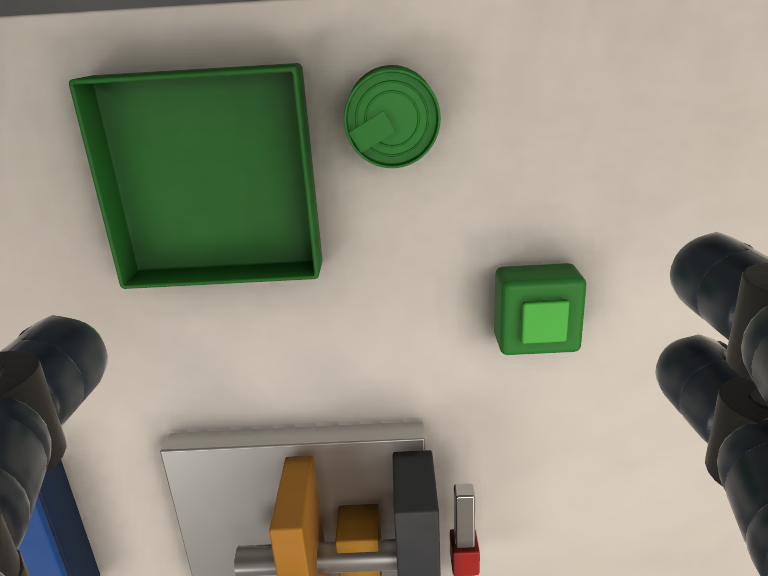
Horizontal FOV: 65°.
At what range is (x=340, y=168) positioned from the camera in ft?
1.280

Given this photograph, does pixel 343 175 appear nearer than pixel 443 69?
No

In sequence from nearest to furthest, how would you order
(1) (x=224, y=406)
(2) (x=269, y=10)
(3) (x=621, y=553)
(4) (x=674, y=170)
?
(2) (x=269, y=10) → (4) (x=674, y=170) → (1) (x=224, y=406) → (3) (x=621, y=553)

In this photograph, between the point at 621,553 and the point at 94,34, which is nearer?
the point at 94,34

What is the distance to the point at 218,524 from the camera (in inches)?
19.08

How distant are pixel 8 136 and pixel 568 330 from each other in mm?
380

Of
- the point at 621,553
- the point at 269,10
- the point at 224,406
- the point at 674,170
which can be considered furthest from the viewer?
the point at 621,553

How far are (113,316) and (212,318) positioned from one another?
0.232 ft

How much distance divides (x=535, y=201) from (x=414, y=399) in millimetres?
173

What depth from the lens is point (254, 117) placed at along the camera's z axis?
374 millimetres

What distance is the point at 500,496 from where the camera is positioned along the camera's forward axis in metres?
0.502

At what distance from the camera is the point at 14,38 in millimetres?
358

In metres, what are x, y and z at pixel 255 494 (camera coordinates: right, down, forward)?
(-0.100, 0.161, 0.472)

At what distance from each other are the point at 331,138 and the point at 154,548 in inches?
15.26

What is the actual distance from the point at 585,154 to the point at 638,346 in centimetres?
15.2

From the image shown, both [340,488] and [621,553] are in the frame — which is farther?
[621,553]

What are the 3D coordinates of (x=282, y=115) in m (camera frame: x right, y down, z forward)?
(-0.063, -0.106, 0.374)

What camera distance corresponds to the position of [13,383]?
0.332ft

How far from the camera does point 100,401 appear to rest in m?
0.463

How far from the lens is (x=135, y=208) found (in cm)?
39.8

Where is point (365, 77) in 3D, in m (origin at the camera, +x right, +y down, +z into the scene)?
(-0.010, -0.117, 0.338)

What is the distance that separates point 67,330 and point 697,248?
0.125 meters

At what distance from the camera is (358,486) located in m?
0.469
